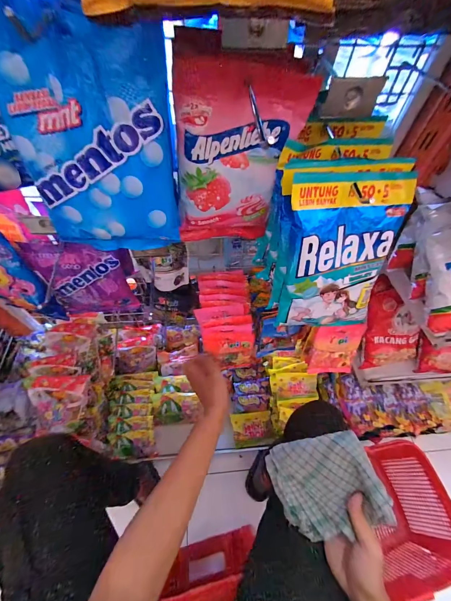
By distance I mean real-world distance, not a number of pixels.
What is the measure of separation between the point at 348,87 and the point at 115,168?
235 millimetres

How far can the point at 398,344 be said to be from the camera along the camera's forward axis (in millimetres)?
620

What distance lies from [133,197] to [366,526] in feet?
1.554

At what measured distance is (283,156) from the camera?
0.936ft

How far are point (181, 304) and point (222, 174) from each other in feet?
1.300

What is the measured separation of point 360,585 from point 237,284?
0.511m

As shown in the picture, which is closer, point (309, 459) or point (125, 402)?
point (309, 459)

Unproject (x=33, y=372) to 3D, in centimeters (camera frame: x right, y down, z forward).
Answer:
(-46.8, 17.6, 64.7)

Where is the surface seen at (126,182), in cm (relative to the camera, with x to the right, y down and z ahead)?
(-9.4, -11.2, 25.0)

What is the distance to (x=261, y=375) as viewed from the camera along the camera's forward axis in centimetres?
88.7

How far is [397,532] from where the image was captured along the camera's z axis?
0.792 metres

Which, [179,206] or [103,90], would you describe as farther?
[179,206]

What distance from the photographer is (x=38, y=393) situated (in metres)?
0.625

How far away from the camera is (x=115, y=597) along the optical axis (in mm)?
276

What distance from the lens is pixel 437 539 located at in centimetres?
73.5

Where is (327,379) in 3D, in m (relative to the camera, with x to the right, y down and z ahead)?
(0.326, 0.252, 0.850)

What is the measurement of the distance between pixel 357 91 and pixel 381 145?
0.073m

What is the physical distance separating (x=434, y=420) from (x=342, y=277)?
802 mm

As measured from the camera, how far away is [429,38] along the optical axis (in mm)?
311

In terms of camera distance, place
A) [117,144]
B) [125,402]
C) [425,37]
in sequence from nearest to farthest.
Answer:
[117,144] < [425,37] < [125,402]

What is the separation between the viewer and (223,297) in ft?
1.990

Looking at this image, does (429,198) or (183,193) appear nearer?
(183,193)

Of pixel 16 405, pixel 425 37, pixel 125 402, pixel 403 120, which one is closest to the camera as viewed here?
pixel 425 37
